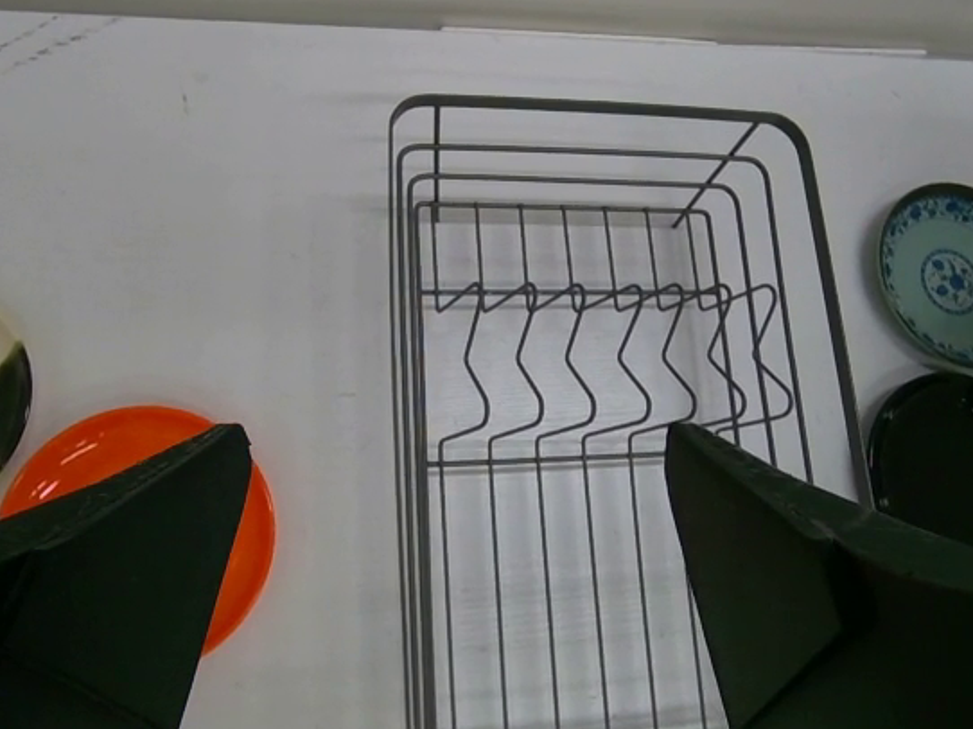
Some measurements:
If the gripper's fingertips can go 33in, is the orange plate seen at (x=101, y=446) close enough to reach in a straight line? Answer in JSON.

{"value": true}

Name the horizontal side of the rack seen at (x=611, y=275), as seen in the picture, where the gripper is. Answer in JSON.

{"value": "left"}

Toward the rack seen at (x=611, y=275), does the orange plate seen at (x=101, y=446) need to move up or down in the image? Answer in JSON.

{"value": "up"}

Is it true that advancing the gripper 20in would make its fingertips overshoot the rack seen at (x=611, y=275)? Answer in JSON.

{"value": true}

